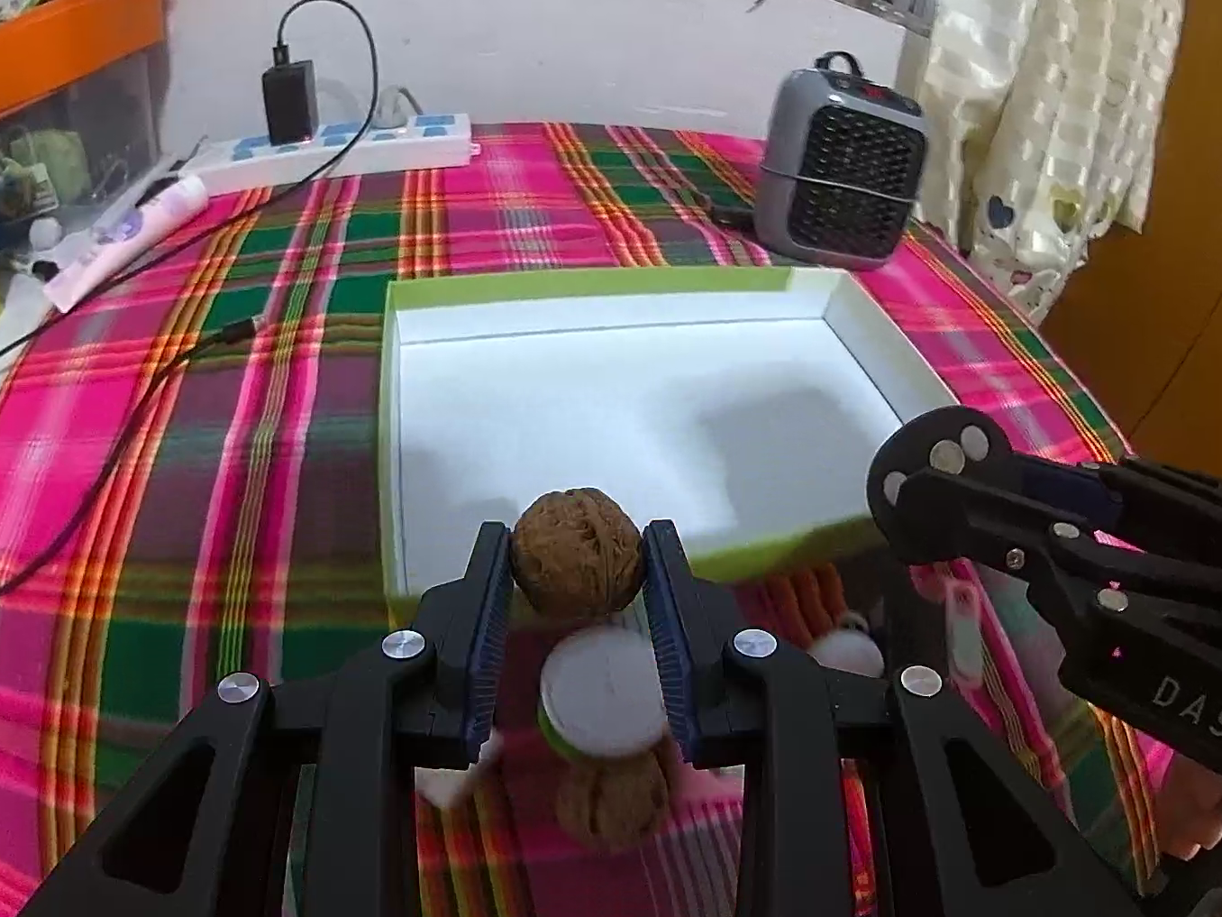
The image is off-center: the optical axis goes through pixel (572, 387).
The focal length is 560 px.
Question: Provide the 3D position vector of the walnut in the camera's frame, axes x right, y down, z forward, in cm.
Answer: (0.0, 3.3, 10.5)

